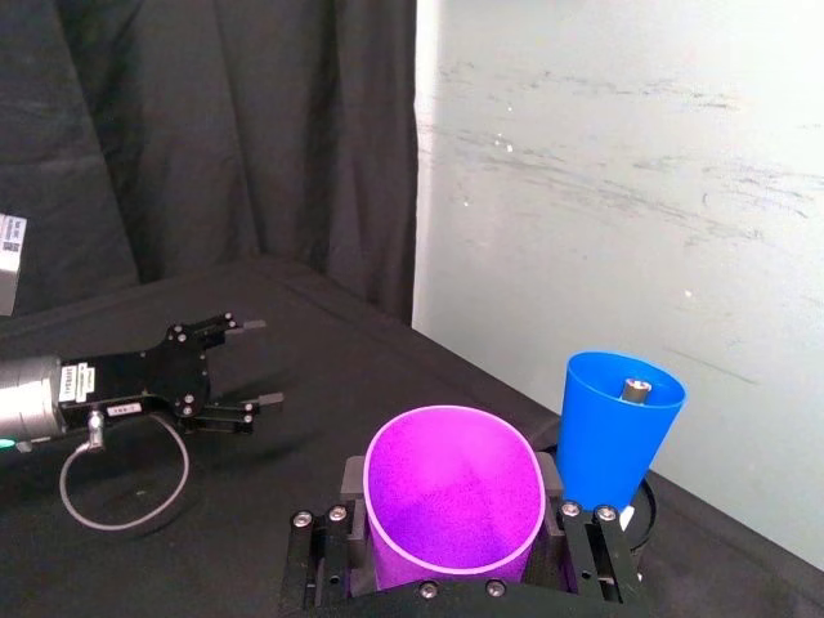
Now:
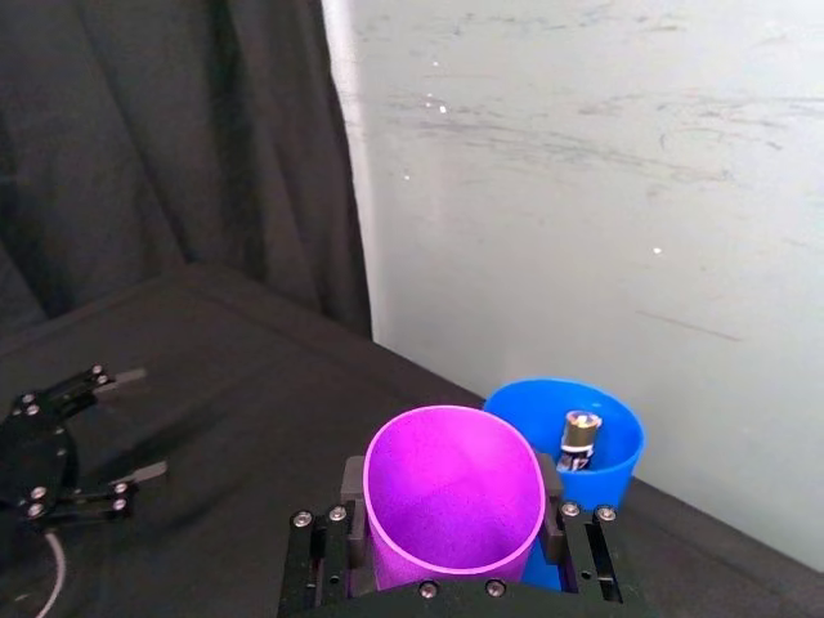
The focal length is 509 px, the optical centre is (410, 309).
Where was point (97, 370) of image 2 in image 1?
[228, 316]
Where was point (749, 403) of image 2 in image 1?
[758, 442]
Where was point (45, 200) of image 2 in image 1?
[160, 181]
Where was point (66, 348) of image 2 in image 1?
[158, 310]
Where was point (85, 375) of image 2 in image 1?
[218, 319]
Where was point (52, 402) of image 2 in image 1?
[196, 334]
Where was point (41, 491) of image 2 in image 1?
[191, 398]
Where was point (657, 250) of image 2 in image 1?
[688, 293]
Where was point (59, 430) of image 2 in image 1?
[202, 356]
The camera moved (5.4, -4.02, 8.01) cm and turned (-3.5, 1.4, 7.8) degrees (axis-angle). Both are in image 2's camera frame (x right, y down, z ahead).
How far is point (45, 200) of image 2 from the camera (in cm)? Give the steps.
In image 1: (160, 181)
Lens distortion: small
With the camera's turn undone = (160, 181) rotated by (3.5, -1.4, -7.8) degrees = (123, 183)
Parallax in x = 123 - 45 = 78 px
Pixels from centre = 123 - 410 = -287 px
Depth = (focal length * move right - pixels from centre * move ahead) / parallax = (509 * 5.4 - (-287) * 8.01) / 78 = (2748.6 - (-2298.87)) / 78 = 5047.47 / 78 = 64.7 cm
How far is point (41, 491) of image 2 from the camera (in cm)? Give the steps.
In image 1: (191, 398)
Lens distortion: small
With the camera's turn undone = (191, 398) rotated by (3.5, -1.4, -7.8) degrees = (191, 397)
Parallax in x = 191 - 41 = 150 px
Pixels from centre = 191 - 410 = -219 px
Depth = (focal length * move right - pixels from centre * move ahead) / parallax = (509 * 5.4 - (-219) * 8.01) / 150 = (2748.6 - (-1754.19)) / 150 = 4502.79 / 150 = 30.0 cm
